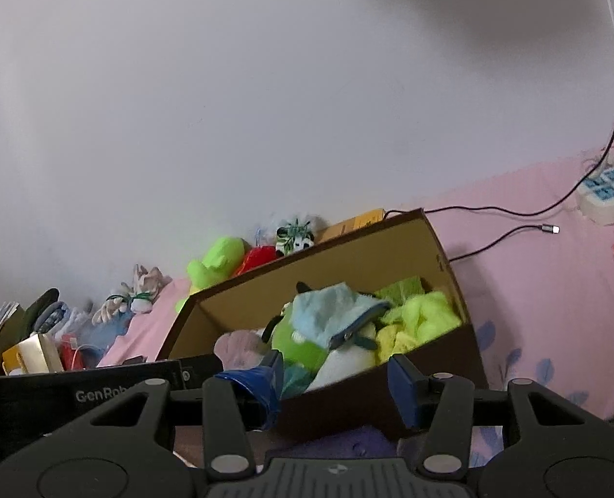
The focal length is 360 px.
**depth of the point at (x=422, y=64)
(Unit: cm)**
~50.7 centimetres

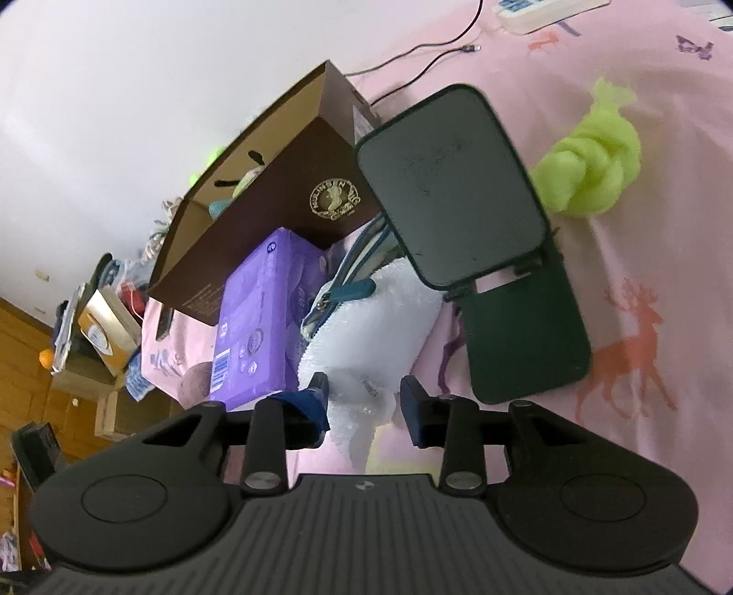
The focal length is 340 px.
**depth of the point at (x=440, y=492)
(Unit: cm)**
~5.3 centimetres

